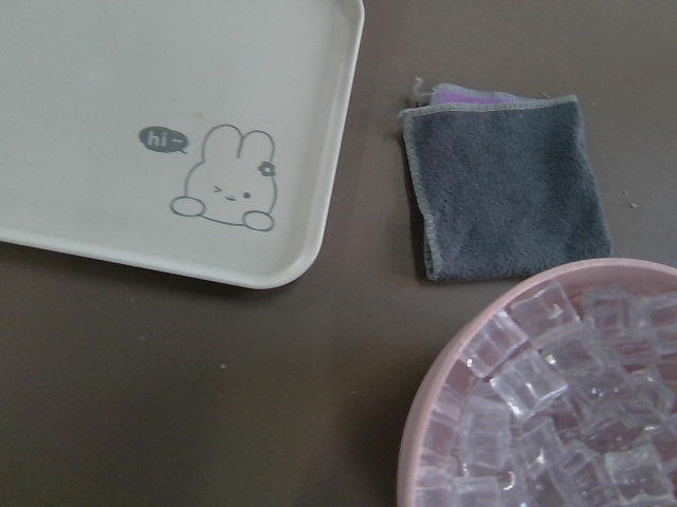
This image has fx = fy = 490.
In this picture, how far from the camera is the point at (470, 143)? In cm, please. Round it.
32 centimetres

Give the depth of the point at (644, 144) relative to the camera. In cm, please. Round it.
36 centimetres

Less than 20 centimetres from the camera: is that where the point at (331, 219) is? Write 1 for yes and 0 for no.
0

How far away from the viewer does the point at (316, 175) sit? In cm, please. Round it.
30 centimetres

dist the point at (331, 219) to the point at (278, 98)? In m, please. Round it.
0.08 metres

